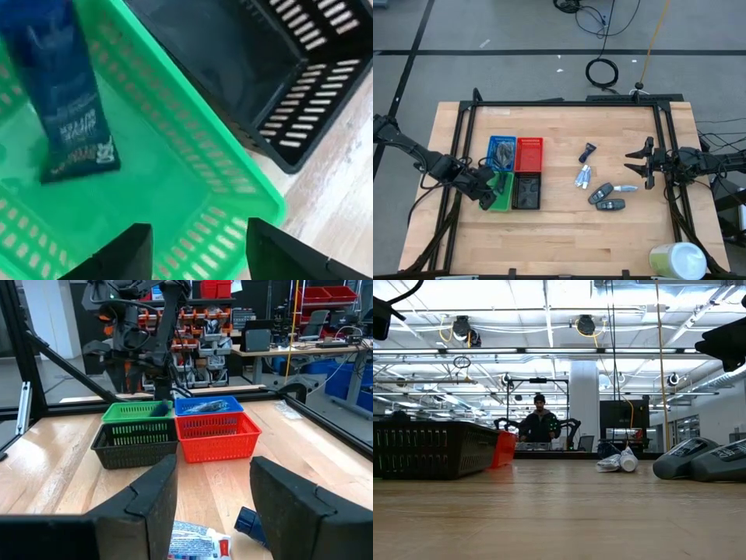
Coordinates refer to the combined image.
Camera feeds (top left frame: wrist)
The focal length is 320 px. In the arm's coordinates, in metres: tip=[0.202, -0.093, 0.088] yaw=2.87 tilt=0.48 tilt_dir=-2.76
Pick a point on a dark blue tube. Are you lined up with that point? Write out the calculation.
Dark blue tube: pixel (61, 102)
Going straight down, the gripper lands at: (124, 194)
Gap right in the image ~ -0.041 m
Gap up in the image ~ 0.049 m
Image right, in the arm's axes = (cos(yaw), sin(yaw)) = (cos(2.87), sin(2.87)) = (-0.963, 0.268)
Image up, in the arm's axes = (-sin(yaw), cos(yaw)) = (-0.268, -0.963)
Move = gap right * image right + gap up * image up = -0.041 * (-0.963, 0.268) + 0.049 * (-0.268, -0.963) = (0.026, -0.058) m
New position = tip + move = (0.202, -0.093) + (0.026, -0.058) = (0.228, -0.151) m
Distance to move = sqrt(0.026**2 + (-0.058)**2) = 0.064 m
Lined up (within 0.02 m)? 0.064 >= 0.02, so no
